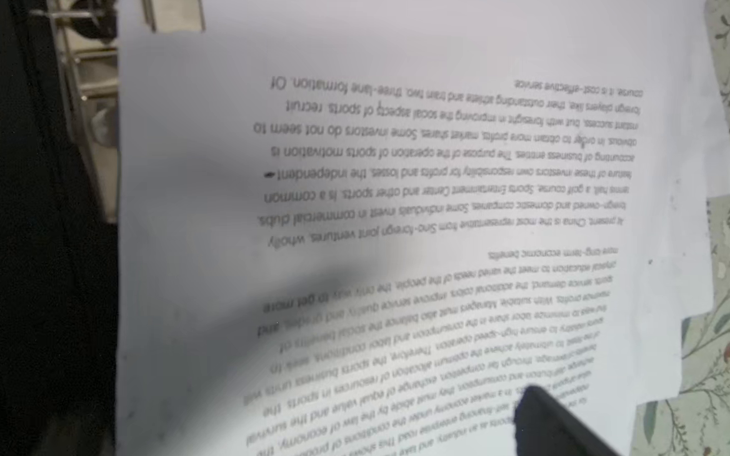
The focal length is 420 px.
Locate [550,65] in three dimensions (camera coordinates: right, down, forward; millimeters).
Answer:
(61, -51, 146)

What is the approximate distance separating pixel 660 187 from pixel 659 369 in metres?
0.088

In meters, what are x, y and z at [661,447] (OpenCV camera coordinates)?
(0.152, 0.105, 0.259)

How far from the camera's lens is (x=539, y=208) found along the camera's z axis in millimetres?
159

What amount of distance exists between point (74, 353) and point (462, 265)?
0.114 meters

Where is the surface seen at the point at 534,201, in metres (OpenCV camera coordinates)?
(0.058, -0.010, 0.156)

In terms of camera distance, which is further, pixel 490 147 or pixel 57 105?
pixel 490 147

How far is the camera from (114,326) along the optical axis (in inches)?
3.80

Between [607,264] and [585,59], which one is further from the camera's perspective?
[607,264]

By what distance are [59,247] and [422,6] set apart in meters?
0.110

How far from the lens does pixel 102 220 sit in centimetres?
8.9

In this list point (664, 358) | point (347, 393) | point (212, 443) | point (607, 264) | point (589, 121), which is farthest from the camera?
point (664, 358)

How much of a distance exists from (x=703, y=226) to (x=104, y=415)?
0.866 feet

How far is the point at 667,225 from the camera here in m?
0.211

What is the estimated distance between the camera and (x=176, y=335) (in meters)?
0.105

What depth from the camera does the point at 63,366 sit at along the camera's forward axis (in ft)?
0.303

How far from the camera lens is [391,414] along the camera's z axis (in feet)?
0.492

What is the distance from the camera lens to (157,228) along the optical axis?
96 mm

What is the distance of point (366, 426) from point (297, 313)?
0.155 feet

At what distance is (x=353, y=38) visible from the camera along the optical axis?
0.109 meters

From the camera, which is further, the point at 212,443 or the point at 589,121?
the point at 589,121

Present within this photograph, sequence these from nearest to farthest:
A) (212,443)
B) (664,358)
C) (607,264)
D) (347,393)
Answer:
1. (212,443)
2. (347,393)
3. (607,264)
4. (664,358)

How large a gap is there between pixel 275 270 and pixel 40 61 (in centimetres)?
7.2
